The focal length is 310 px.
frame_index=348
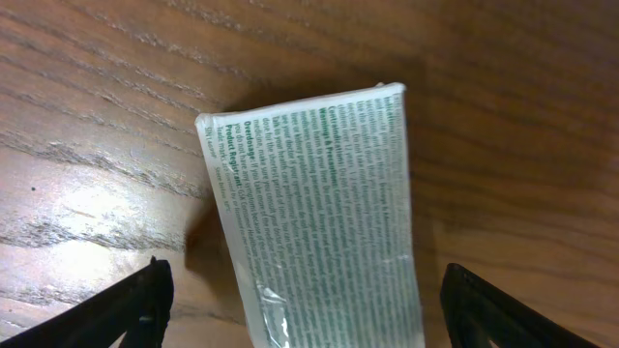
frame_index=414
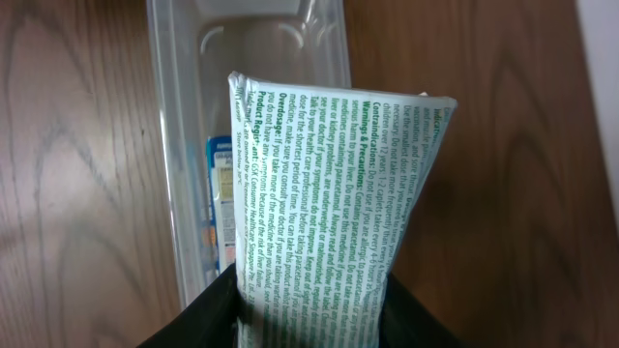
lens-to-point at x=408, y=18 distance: 13.0 in
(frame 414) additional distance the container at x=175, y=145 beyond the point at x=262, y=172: 9.2 in
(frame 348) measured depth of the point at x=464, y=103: 4.1 in
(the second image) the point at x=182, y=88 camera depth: 11.9 in
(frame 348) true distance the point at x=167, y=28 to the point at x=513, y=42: 4.2 in
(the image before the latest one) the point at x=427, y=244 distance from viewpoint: 4.5 in
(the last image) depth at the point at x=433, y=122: 2.6 in
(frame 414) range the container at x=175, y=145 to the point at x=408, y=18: 10.7 in
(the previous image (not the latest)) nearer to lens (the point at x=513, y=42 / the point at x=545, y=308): the point at x=513, y=42
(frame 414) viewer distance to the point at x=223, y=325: 2.7 in
